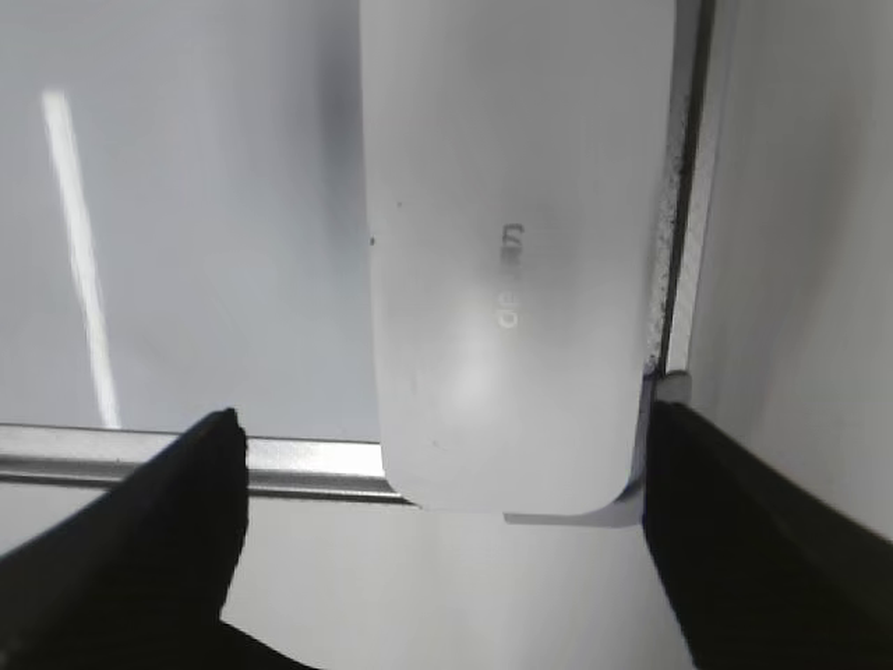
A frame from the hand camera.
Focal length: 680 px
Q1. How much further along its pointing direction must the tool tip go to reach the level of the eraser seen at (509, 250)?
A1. 2.2 inches

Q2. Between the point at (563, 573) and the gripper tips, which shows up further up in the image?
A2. the gripper tips

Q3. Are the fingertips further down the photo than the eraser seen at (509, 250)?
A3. yes

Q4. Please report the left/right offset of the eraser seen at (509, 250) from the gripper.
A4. right: 0.7 inches

